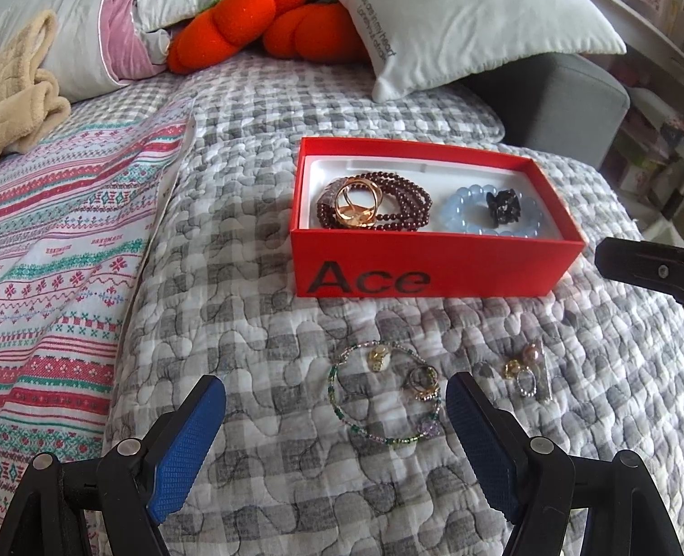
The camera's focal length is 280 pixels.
Operator: Which is more close to camera, the grey checked quilt at (x=247, y=232) or the pale die charm at (x=379, y=358)?
Robot: the pale die charm
Operator: Camera distance of the red box at (x=428, y=262) (cm)?
Robot: 18.2 cm
Operator: Is it the striped patterned sheet at (x=56, y=259) or the black clip at (x=503, y=207) that's closer to the camera?
Robot: the black clip
Operator: If I'm looking through this camera, how far away is the point at (x=374, y=56) (cm)?
Robot: 40.4 cm
Operator: How far is the pale die charm at (x=379, y=358) from the striped patterned sheet at (x=56, y=259) (cm)?
Robot: 34.8 cm
Operator: Depth to the point at (x=336, y=335), please. Answer in cm.
Robot: 19.3 cm
Operator: Compared to the point at (x=475, y=418), how much farther from the lens is the point at (x=604, y=220) (cm)?
Robot: 19.8 cm
